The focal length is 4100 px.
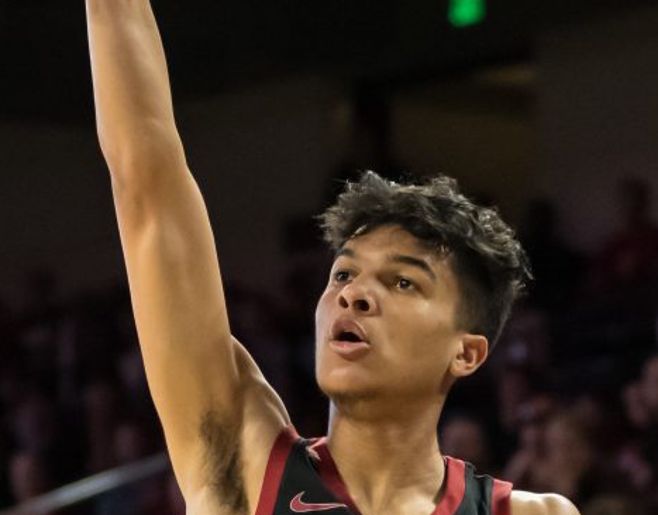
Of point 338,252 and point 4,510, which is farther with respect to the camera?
point 4,510

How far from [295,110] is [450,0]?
2019 mm

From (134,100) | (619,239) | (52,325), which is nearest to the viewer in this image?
(134,100)

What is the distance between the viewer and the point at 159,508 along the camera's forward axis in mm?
19036

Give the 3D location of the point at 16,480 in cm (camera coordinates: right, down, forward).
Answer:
(-155, 111, 2027)

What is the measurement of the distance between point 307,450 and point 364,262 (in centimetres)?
28

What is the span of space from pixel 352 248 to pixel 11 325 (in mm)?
18808

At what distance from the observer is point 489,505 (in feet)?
19.5

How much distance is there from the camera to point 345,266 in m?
5.95

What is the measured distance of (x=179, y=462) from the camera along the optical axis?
19.2ft

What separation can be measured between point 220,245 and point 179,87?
984 millimetres

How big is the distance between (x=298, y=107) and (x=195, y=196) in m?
18.7

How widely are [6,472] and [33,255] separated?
5998mm

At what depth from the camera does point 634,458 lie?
50.5 ft

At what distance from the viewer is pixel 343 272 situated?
5954mm

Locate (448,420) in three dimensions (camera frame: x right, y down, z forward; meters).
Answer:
(0.51, 0.69, 17.49)

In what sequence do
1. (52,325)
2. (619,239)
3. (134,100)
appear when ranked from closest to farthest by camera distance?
(134,100)
(619,239)
(52,325)

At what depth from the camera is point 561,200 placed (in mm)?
21929

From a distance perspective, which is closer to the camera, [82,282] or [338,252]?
[338,252]

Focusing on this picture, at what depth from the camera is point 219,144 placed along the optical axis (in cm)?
2526

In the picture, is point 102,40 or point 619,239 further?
point 619,239

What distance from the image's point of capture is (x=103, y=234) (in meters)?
26.3

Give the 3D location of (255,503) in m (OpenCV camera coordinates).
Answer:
(-0.10, 0.35, 5.77)
